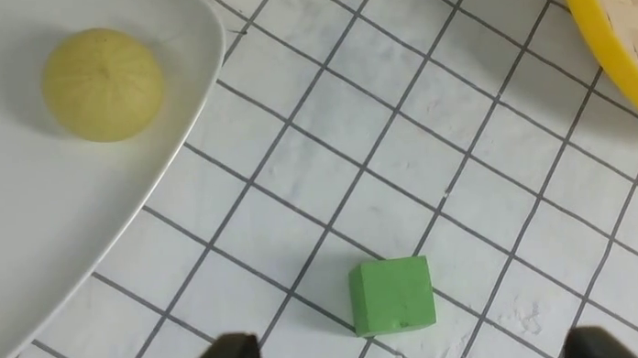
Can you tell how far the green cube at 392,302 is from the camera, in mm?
Approximately 403 millimetres
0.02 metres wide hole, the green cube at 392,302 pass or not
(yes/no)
No
